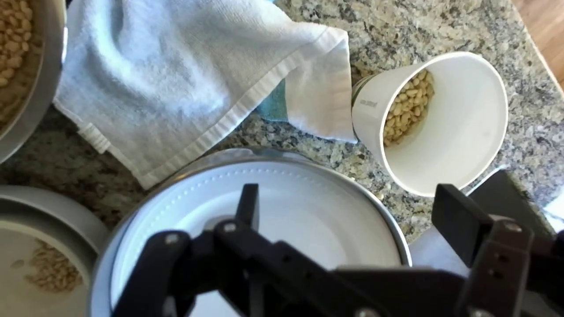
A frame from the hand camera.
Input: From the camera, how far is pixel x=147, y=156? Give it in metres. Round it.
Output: 0.28 metres
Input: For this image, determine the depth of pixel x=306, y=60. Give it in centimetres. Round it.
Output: 27 centimetres
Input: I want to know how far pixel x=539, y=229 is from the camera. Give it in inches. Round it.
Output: 15 inches
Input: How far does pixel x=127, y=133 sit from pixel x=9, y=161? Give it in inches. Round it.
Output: 4 inches
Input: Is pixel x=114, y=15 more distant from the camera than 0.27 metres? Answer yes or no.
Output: no
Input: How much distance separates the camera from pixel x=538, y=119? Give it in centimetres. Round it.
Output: 33 centimetres
